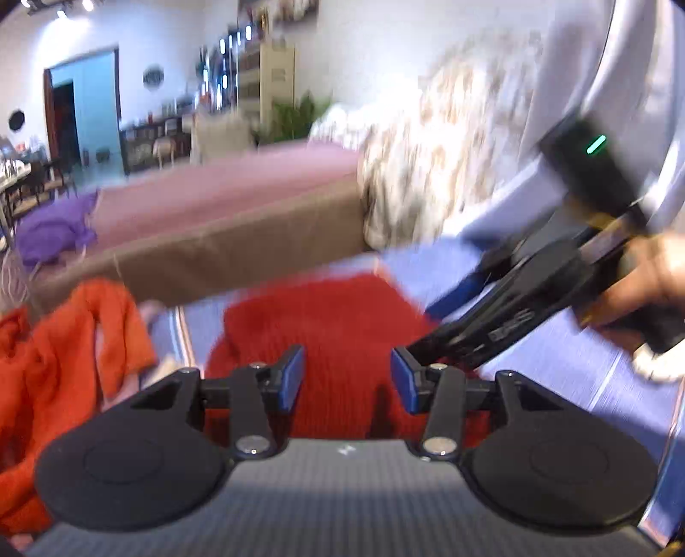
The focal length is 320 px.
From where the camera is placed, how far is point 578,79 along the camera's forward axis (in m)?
0.298

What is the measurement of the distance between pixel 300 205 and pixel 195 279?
38.0 cm

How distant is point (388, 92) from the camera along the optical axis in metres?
1.544

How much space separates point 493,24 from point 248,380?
1555 millimetres

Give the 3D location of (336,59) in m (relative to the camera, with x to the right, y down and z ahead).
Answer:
(-0.069, -1.416, 1.751)

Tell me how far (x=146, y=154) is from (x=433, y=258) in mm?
4414

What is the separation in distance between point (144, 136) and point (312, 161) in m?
3.686

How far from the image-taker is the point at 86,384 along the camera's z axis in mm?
250

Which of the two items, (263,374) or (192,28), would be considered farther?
(192,28)

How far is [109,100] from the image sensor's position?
9.844 ft

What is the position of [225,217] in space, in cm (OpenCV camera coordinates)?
(-33.5, -16.3, 83.3)

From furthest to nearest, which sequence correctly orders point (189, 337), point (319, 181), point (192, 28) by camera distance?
point (192, 28) > point (319, 181) > point (189, 337)

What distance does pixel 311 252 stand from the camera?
1.058 m

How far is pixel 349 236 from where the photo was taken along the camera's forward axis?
1.157 m

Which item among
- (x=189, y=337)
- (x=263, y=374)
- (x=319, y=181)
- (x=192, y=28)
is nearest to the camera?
(x=263, y=374)

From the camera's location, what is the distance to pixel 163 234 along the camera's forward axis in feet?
2.353

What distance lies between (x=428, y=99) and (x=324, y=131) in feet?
2.690

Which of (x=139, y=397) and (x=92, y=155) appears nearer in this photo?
(x=139, y=397)

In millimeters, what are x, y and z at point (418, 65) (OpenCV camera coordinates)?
(361, -1064, 1338)

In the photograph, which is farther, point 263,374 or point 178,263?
point 178,263

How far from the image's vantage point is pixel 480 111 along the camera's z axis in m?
0.801

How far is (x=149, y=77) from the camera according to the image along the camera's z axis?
317.3 centimetres

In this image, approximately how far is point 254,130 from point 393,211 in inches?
59.10
